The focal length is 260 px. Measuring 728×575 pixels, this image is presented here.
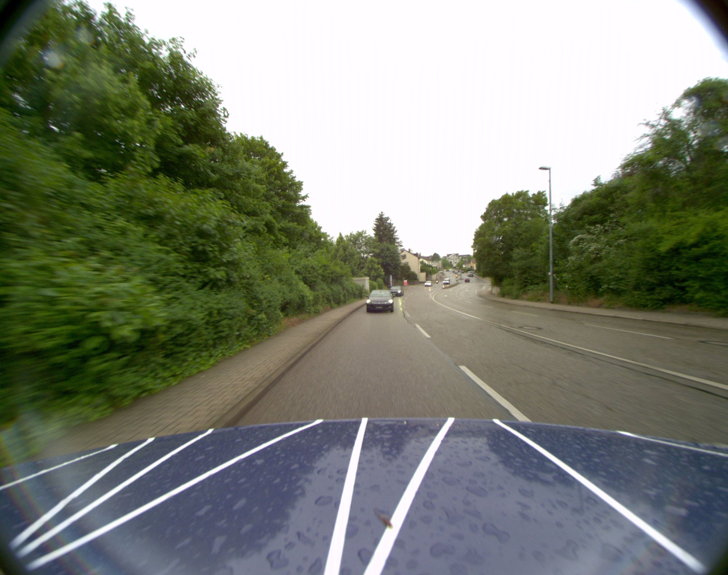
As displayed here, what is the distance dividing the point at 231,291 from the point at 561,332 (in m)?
10.5

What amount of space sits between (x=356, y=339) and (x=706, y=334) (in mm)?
10850

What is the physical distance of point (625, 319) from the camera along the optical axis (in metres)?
11.7

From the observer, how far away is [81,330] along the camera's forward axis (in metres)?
2.78

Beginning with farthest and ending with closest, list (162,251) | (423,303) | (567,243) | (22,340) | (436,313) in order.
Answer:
(423,303) > (567,243) > (436,313) > (162,251) > (22,340)

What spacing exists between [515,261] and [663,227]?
17194 millimetres

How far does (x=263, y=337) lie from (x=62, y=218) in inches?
191

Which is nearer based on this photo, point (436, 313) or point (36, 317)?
point (36, 317)

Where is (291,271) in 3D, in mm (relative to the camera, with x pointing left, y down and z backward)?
(4176, -1071, -14553)

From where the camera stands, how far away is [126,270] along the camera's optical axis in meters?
4.26

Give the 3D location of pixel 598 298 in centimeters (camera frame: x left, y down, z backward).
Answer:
(-1478, 50, -1620)

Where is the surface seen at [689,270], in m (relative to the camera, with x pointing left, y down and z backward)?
(-13.22, -0.79, -10.43)

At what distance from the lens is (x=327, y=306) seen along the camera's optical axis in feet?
57.0

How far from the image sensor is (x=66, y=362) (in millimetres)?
3001

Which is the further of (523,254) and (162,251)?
(523,254)

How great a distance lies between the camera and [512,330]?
9.07 meters

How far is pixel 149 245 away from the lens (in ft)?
17.1

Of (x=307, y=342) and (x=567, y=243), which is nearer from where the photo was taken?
(x=307, y=342)

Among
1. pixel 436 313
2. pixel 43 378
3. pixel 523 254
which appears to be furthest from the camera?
pixel 523 254

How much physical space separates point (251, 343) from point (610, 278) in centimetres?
1915

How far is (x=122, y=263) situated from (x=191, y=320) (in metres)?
1.42

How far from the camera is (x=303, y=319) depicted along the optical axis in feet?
39.6

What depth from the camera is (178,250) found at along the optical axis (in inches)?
214
